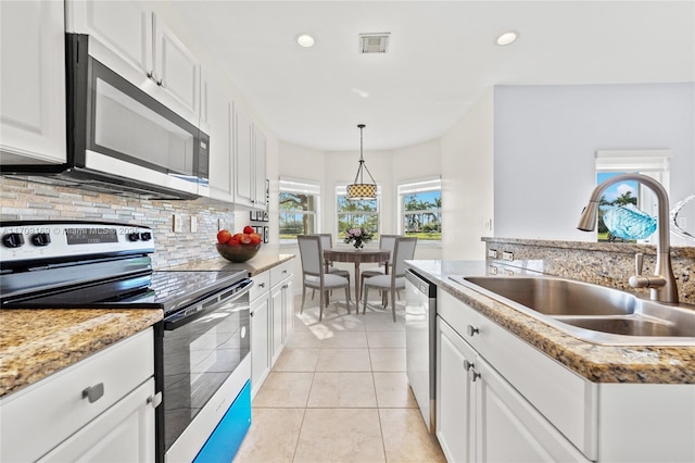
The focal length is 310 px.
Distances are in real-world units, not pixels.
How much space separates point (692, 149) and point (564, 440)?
4223 mm

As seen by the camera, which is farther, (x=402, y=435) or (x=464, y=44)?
(x=464, y=44)

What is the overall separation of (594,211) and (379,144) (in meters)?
4.32

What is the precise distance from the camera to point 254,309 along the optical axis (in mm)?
1910

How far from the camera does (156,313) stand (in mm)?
905

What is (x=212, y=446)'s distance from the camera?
1.23 m

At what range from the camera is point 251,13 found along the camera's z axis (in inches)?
82.4

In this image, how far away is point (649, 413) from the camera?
0.52m

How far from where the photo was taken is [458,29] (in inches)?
89.7

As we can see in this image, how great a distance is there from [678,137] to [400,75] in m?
2.96

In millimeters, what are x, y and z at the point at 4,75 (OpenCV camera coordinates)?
(-853, -388, 768)

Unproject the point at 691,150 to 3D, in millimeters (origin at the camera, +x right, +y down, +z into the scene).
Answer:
(3522, -829, 3162)

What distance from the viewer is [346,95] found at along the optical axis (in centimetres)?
332

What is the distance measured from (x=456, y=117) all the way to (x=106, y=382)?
13.9 feet

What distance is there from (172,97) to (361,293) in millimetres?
3836

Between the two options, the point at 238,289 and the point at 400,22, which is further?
the point at 400,22

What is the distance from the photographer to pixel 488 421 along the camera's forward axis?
3.08 ft

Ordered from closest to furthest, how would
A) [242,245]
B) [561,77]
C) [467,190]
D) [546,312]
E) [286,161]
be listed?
[546,312]
[242,245]
[561,77]
[467,190]
[286,161]

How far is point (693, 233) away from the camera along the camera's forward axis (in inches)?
126

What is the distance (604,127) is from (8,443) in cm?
442

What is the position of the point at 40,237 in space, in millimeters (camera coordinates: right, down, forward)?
(-943, 18, 949)

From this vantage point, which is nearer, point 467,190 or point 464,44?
point 464,44

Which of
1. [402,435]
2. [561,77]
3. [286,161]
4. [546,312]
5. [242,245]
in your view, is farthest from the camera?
[286,161]
